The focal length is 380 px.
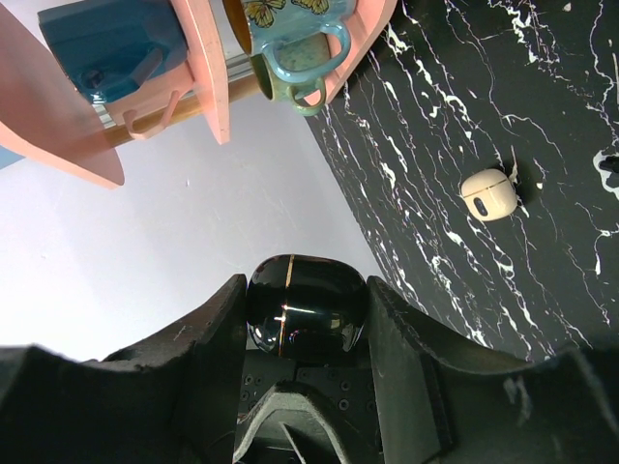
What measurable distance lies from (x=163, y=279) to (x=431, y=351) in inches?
29.38

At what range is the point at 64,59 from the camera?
323 mm

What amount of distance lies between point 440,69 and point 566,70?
4.93 inches

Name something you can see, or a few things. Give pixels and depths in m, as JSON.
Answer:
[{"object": "charging case", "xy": [305, 313], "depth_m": 0.129}, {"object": "earbud", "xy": [488, 193], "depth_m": 0.325}]

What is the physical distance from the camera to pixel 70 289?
721mm

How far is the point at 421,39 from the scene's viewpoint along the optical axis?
35.2cm

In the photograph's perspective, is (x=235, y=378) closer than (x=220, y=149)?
Yes

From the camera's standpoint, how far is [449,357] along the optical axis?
7.0cm

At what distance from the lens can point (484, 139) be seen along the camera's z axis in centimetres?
33.5

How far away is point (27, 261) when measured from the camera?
28.21 inches

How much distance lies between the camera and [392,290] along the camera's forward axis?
123 mm

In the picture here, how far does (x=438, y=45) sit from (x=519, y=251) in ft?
0.668

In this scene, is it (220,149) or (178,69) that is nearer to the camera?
(178,69)

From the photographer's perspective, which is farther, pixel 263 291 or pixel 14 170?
pixel 14 170

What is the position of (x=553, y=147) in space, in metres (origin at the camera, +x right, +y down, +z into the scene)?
(0.174, -0.064, 0.272)

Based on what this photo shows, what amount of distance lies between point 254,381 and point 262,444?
0.041 metres

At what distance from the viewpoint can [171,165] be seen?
0.776 meters

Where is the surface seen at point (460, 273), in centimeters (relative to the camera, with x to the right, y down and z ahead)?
(18.5, 4.6, 47.4)
